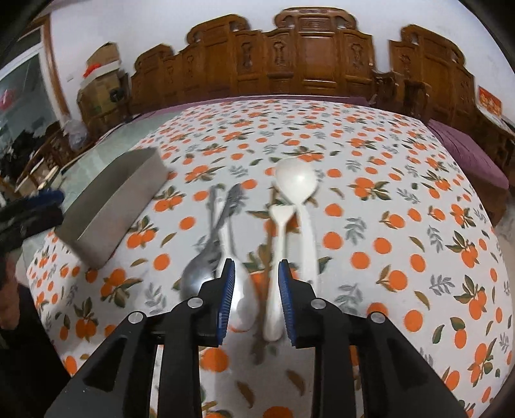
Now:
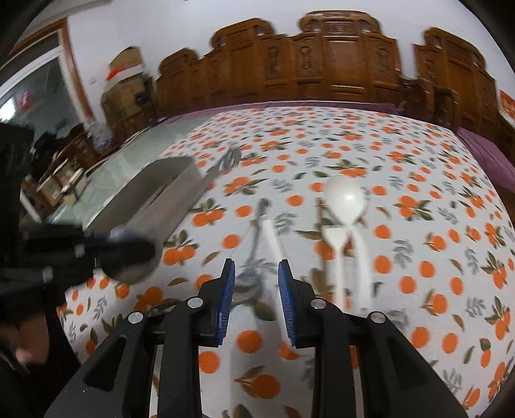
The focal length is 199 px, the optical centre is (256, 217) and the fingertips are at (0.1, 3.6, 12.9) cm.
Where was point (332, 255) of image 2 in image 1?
[276, 232]
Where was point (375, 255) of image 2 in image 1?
[325, 231]
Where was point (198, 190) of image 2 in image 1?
[161, 180]
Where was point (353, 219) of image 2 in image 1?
[302, 199]
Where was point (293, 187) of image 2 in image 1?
[248, 173]
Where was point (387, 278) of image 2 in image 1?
[336, 254]
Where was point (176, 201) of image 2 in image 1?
[140, 190]
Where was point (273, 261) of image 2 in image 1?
[223, 239]
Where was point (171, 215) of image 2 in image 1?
[135, 204]
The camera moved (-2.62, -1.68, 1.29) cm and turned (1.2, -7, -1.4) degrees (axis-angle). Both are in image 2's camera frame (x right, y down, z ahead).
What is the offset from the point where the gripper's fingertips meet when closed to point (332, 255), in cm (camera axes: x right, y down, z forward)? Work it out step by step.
Match in image 1: (276, 232)
Lens distortion: too large to triangulate
Depth by eye ≈ 18.2 cm
Right of the camera ≈ 7.5 cm
Down from the camera ≈ 3.8 cm
Offset = (right, down, depth) - fingertips = (7.5, 3.8, 18.2) - (0.1, 3.6, 12.9) = (7.4, 0.2, 5.3) cm
Between the fingers? no
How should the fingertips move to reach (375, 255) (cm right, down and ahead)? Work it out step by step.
Match in image 1: (325, 231)
Lens distortion: too large to triangulate
Depth by eye ≈ 17.0 cm
Right of the camera ≈ 11.9 cm
Down from the camera ≈ 3.8 cm
Offset = (right, down, depth) - fingertips = (11.9, 3.8, 17.0) - (0.1, 3.6, 12.9) = (11.8, 0.2, 4.1) cm
Between the fingers? no
